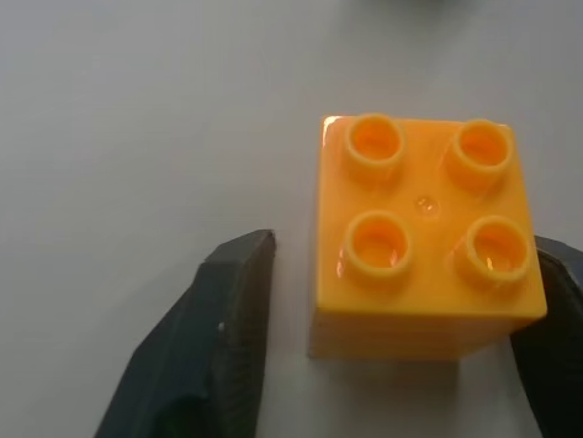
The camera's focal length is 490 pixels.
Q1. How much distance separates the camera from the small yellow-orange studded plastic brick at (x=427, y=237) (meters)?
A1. ~0.073 m

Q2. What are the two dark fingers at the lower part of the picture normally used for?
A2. They are used to grip and pick up objects.

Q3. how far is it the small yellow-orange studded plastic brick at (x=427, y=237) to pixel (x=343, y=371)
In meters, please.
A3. ~0.033 m

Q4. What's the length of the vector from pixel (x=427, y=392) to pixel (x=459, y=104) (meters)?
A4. ~0.073 m

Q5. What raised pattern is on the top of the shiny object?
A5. Four hollow round studs

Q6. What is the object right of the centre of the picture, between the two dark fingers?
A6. An orange plastic toy building brick

